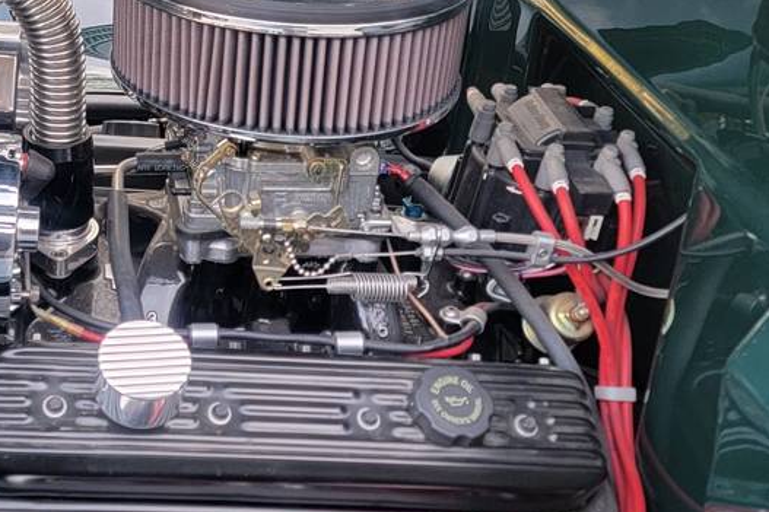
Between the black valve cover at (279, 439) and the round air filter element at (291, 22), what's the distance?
approximately 0.30 m
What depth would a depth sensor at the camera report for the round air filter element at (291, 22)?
approximately 1.27 m
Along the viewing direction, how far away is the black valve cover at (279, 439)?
approximately 1.28 m
